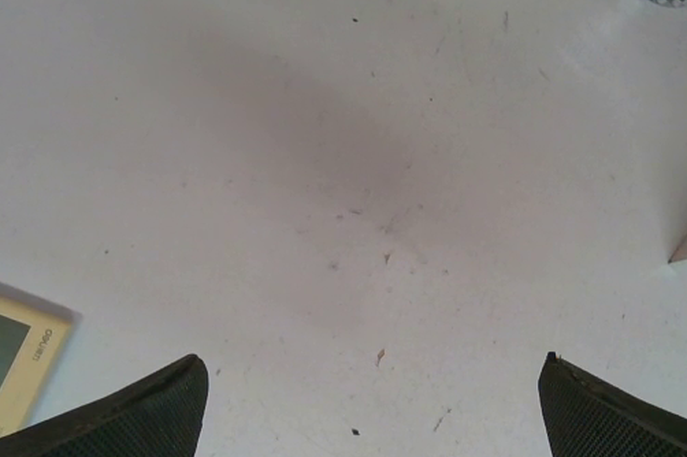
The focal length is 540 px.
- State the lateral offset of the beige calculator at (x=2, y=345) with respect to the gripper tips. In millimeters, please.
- 194 millimeters to the left, more or less.
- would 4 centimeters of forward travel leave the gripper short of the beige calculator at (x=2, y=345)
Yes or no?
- Yes.
